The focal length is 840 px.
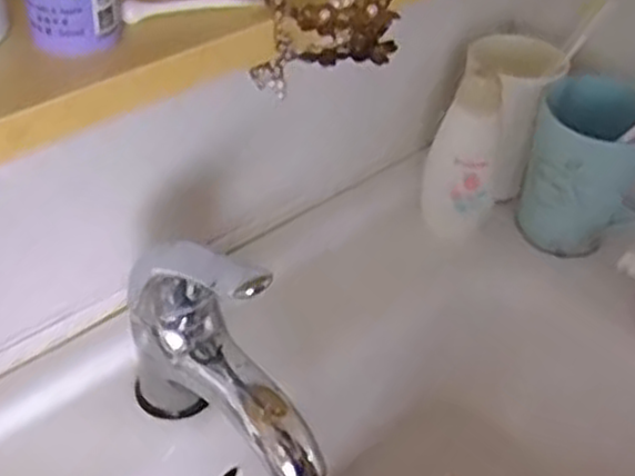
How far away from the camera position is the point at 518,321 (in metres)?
0.640

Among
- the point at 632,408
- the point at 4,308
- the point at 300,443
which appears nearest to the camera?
the point at 300,443

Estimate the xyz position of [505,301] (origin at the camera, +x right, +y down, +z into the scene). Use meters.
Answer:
(0.142, 0.048, 0.642)

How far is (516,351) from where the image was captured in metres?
0.646

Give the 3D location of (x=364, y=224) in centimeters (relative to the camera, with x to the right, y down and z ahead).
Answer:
(3.7, -1.1, 66.0)

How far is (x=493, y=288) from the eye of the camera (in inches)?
25.47

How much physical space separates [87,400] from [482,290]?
0.988 feet

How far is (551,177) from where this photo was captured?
0.631m

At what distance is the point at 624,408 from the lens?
2.050 ft

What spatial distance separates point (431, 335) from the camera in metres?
0.663

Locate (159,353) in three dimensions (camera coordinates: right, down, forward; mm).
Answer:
(-91, 66, 483)

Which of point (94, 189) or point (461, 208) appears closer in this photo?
point (94, 189)

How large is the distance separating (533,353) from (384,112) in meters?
0.218

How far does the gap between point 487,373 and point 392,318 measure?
84 millimetres

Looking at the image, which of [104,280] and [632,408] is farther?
[632,408]

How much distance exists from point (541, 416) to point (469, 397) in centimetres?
5.5

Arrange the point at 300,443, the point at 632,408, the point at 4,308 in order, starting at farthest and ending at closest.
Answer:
1. the point at 632,408
2. the point at 4,308
3. the point at 300,443

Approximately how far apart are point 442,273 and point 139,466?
0.877ft

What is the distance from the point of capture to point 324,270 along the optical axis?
66.9 centimetres

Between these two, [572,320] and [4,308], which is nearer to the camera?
[4,308]

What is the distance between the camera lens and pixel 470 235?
664mm

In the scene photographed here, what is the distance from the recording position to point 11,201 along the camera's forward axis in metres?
0.480

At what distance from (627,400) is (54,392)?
1.323ft
